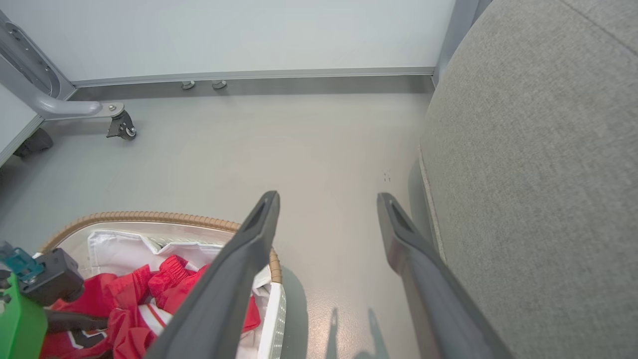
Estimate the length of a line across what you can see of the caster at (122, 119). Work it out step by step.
Real size ≈ 6.7 cm
Edge pixels: (121, 137), (124, 110)
Size in the image = √((124 − 121)² + (137 − 110)²) = 27 px
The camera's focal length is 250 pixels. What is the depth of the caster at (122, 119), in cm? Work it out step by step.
Distance = focal length × real size / size in the image = 250 × 6.7 / 27 = 62.0 cm
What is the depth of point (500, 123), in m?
0.184
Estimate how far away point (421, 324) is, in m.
0.066
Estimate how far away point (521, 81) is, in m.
0.172
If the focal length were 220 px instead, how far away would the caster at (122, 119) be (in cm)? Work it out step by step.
Distance = focal length × real size / size in the image = 220 × 6.7 / 27 = 54.6 cm
